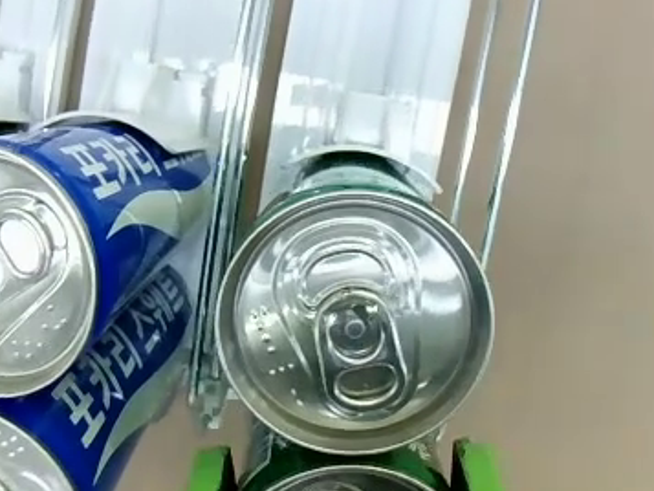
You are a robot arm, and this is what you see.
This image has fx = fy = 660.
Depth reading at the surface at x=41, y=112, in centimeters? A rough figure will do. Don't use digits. twenty-four centimetres
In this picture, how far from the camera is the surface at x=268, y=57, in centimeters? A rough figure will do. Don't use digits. twenty-four centimetres
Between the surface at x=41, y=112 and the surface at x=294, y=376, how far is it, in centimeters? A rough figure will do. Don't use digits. eighteen centimetres
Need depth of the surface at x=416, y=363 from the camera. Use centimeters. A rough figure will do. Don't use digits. eleven centimetres
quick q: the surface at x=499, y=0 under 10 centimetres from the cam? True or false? false
